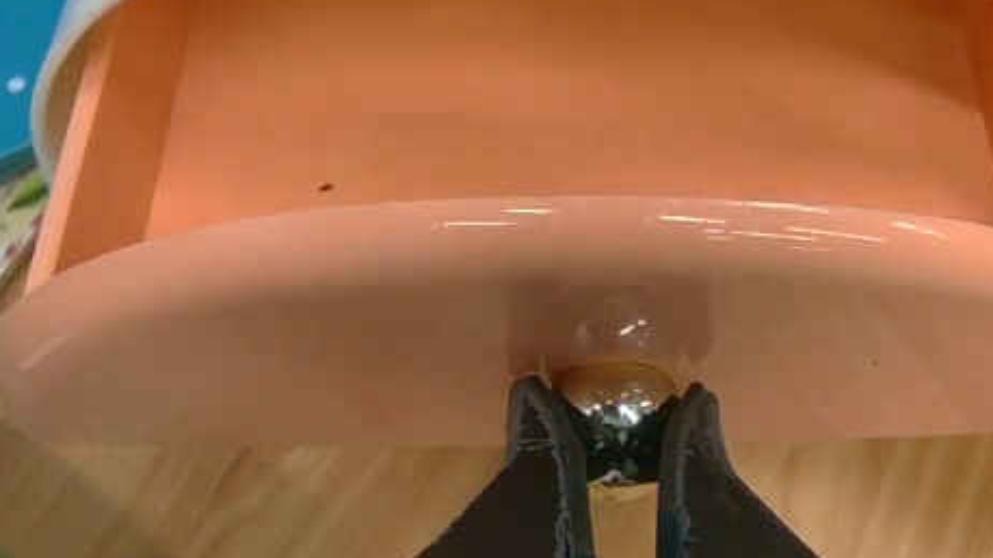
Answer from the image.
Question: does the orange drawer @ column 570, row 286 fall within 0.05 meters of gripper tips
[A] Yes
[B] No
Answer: A

